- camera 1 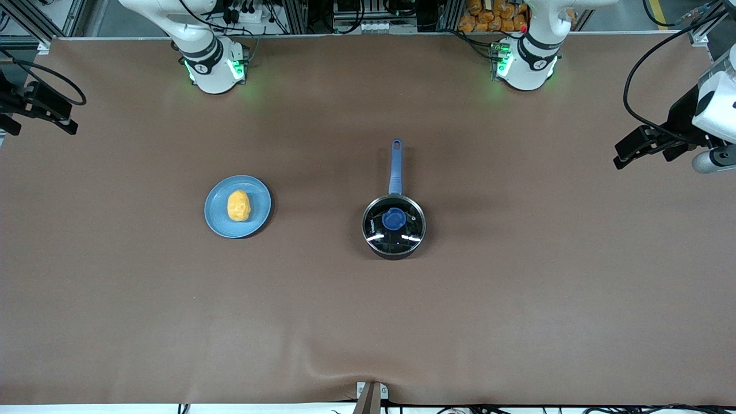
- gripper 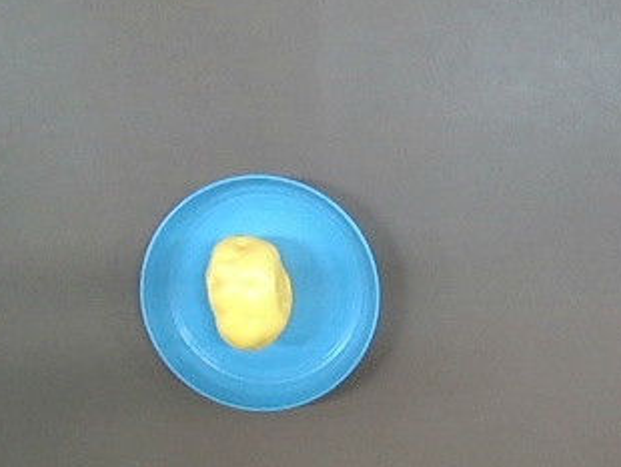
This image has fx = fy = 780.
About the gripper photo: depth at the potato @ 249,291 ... 24.6 in
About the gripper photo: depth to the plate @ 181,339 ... 27.0 in
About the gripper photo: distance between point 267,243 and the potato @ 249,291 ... 1.8 in
